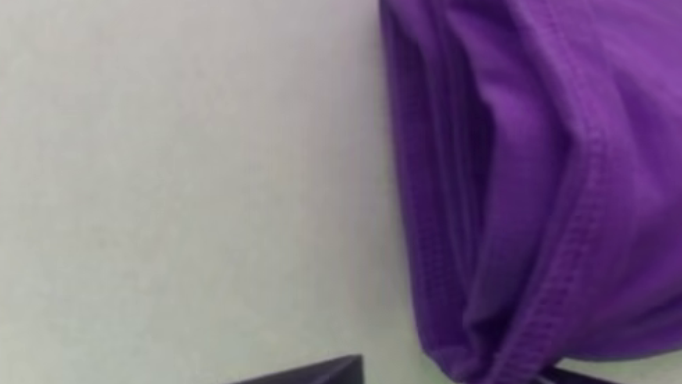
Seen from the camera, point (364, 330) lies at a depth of 12.2 centimetres.
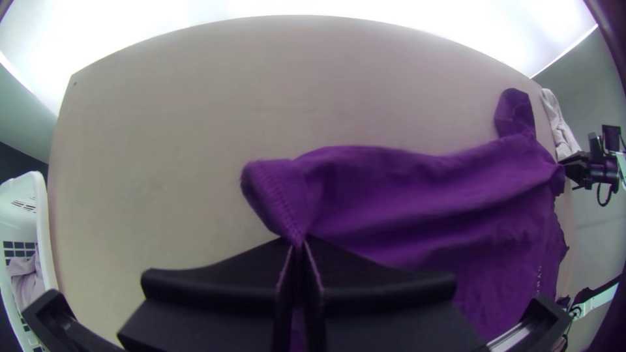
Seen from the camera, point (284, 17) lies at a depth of 22.0 centimetres.
